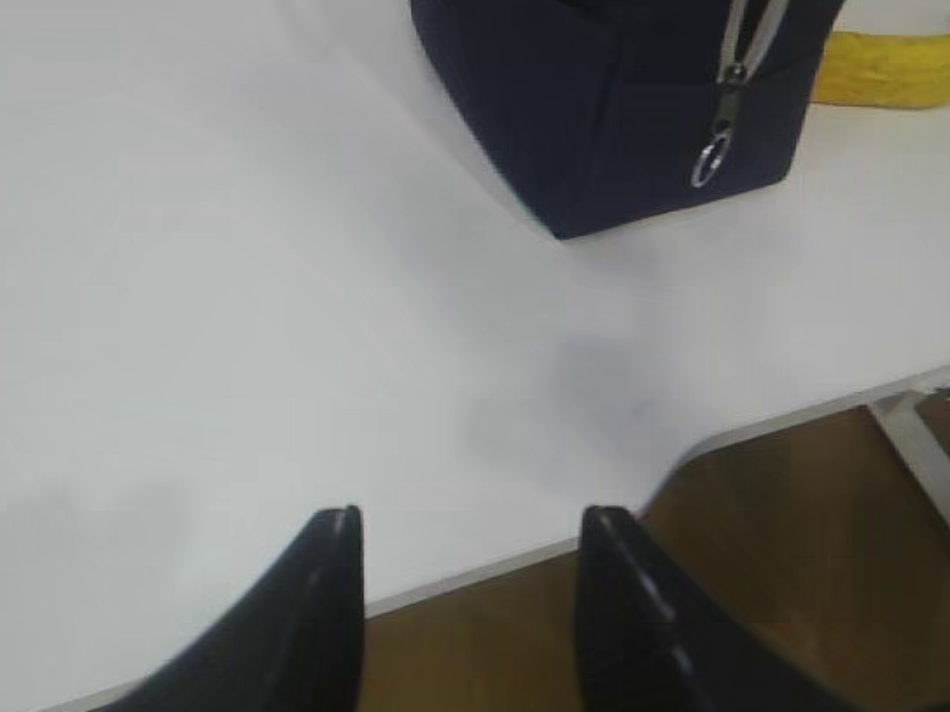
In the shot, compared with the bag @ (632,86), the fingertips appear lower.
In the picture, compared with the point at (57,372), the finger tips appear lower.
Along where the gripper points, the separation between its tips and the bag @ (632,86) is 29.4 centimetres.
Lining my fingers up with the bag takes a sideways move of 7.4 centimetres right.
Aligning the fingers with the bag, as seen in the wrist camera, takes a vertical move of 4.1 centimetres up.
